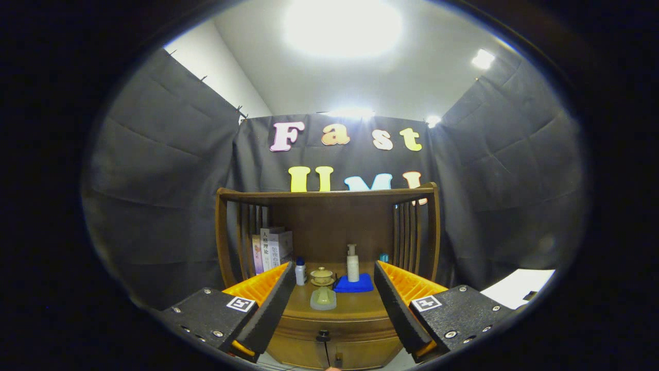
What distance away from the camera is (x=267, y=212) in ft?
2.221

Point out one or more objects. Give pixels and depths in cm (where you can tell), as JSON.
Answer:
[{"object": "pump bottle", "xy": [352, 264], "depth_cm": 55.3}, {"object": "blue cloth", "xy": [354, 284], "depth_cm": 54.3}, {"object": "wooden cabinet", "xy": [329, 345]}, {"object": "lidded cup", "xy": [322, 276], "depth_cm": 54.1}]

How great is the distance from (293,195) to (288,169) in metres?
1.024

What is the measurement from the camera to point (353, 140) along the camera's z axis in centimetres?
140.2

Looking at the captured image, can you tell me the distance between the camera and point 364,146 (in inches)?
54.59

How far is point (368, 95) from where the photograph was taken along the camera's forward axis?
2.139m

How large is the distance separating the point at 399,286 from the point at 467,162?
1458 mm

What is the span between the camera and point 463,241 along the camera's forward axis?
945 mm

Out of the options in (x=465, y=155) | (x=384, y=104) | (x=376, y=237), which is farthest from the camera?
(x=384, y=104)

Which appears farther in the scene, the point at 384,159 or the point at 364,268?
the point at 384,159

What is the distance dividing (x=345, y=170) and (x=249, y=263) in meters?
1.030

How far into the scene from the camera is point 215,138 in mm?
1030

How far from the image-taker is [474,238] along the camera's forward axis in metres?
0.871

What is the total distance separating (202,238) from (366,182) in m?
1.238

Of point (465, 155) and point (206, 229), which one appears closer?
point (206, 229)

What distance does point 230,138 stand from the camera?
123.0 cm

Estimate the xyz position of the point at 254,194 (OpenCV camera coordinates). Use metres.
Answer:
(-0.185, 0.006, 0.364)

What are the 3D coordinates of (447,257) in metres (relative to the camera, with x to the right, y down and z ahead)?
(0.905, 0.598, 1.023)
